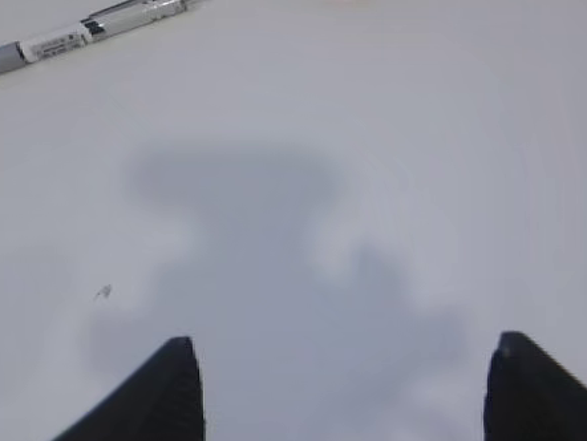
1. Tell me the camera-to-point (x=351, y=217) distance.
Around 31.0 cm.
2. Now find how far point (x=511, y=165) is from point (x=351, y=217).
They're about 8.3 cm apart.
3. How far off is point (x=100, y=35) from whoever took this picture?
Estimated at 34.1 cm.
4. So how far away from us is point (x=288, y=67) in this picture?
The depth is 33.4 cm.
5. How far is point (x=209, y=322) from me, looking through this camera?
Looks like 30.3 cm.
